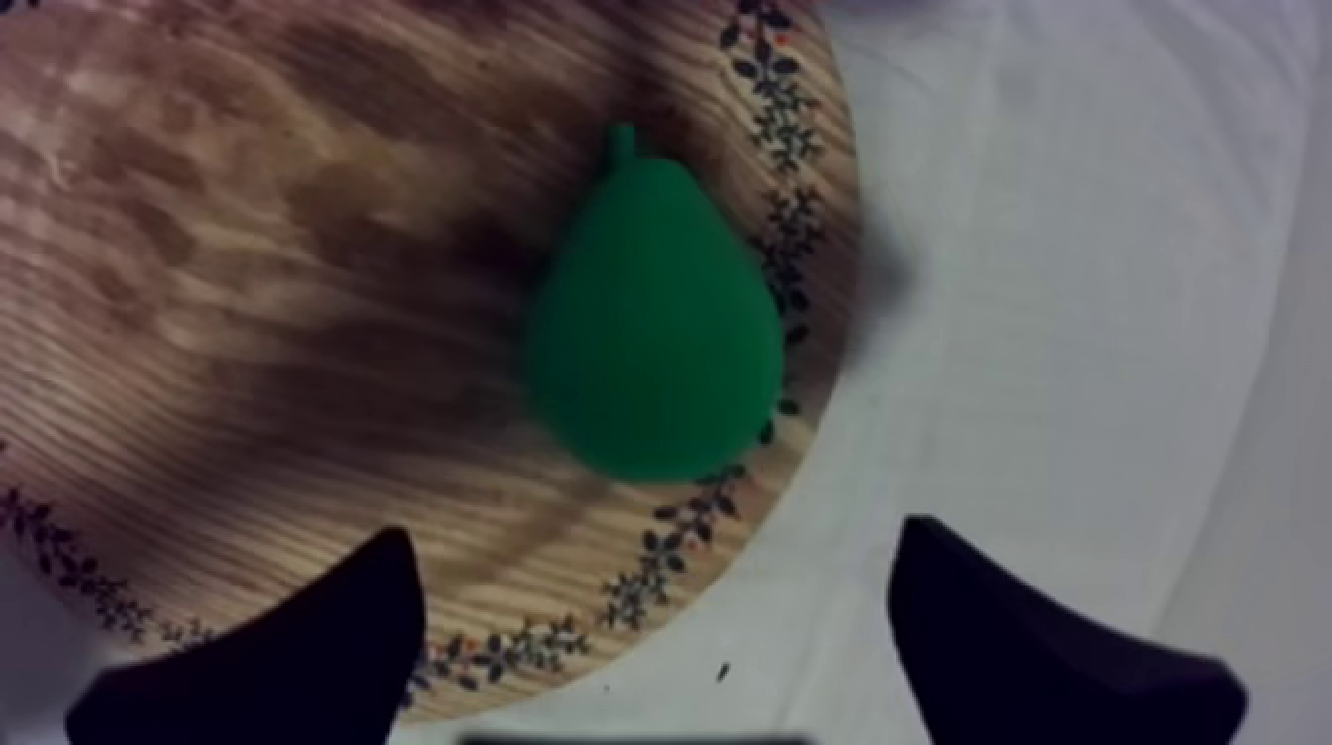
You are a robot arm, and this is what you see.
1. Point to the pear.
651,327
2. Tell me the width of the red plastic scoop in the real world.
No red plastic scoop in view, so I can't say.
